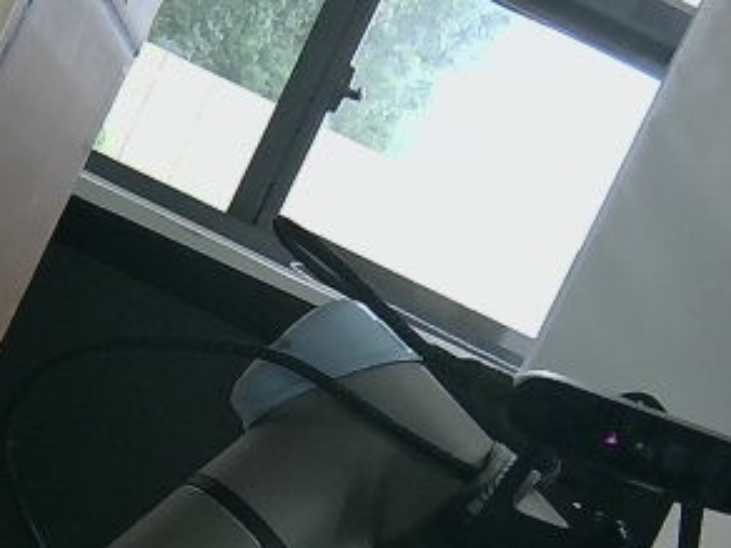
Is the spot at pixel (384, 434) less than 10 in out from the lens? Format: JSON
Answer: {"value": false}
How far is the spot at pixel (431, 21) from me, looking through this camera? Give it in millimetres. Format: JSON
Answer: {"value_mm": 2835}
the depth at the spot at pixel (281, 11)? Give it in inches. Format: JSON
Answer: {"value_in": 111.6}
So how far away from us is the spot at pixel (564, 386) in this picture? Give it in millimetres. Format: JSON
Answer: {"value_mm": 395}
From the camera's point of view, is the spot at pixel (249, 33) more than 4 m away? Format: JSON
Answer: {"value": false}
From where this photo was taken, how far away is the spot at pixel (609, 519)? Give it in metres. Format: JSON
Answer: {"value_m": 0.413}
